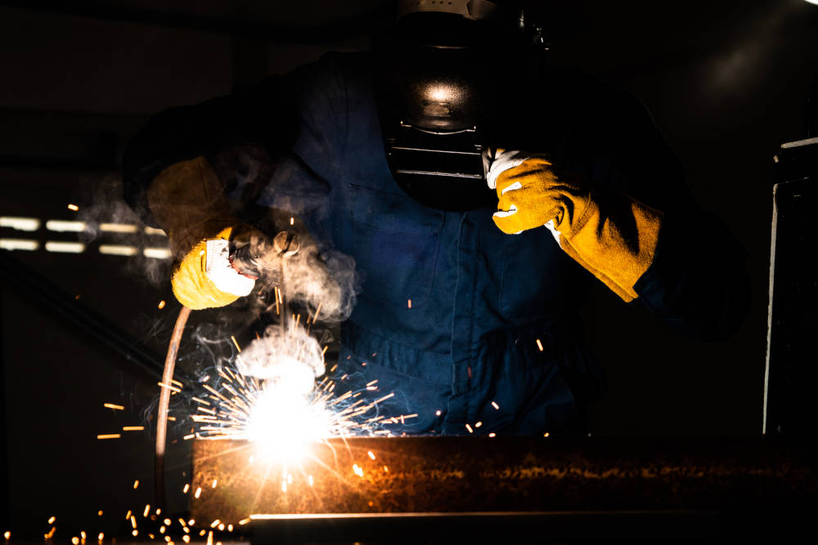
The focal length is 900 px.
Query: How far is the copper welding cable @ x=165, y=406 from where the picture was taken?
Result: approximately 1.29 m
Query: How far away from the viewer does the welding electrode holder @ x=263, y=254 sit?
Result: approximately 1.29 m
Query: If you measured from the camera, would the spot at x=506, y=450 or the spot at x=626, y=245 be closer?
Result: the spot at x=506, y=450
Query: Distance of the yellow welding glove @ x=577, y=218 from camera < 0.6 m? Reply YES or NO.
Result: NO
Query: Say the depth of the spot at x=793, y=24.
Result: approximately 2.02 m
